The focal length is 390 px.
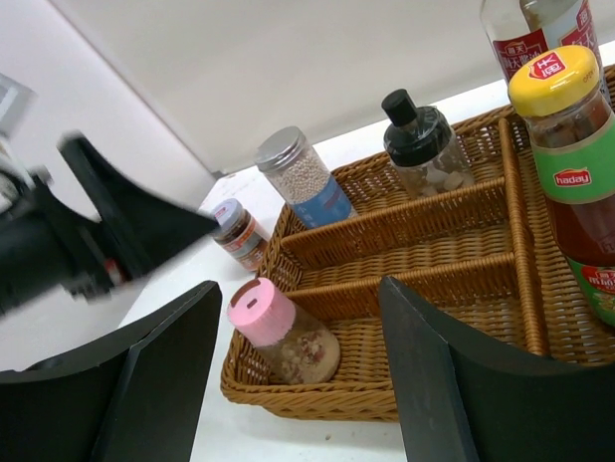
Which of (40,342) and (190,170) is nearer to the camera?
(40,342)

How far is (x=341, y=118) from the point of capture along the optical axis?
0.729 meters

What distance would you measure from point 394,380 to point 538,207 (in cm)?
29.6

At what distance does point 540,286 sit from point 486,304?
0.043 meters

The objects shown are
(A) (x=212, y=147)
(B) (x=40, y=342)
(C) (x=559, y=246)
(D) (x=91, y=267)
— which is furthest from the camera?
(A) (x=212, y=147)

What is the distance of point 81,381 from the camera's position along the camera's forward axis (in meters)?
0.061

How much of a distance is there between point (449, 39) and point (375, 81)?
5.16 inches

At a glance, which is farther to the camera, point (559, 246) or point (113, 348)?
point (559, 246)

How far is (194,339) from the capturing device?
11.6 cm

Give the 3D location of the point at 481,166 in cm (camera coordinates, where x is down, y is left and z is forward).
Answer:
(-7.0, -19.0, 42.4)

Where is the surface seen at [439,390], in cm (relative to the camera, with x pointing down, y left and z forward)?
(3.3, -2.7, 8.0)

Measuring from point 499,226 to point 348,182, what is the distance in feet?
0.629

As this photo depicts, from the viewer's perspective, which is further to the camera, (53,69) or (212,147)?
(212,147)

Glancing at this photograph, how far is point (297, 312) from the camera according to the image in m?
0.332

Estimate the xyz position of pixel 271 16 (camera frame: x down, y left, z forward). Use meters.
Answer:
(-0.340, 0.058, 0.622)

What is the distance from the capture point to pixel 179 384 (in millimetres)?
103

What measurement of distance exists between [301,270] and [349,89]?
0.358 metres

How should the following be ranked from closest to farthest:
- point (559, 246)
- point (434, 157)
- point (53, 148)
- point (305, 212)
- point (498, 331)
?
point (559, 246), point (498, 331), point (434, 157), point (305, 212), point (53, 148)

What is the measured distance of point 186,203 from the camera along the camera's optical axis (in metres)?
0.950

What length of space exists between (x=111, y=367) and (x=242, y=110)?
78.4 centimetres

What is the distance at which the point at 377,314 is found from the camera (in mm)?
372

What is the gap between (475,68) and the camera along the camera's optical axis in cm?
57.0

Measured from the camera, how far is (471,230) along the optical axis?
0.378 m
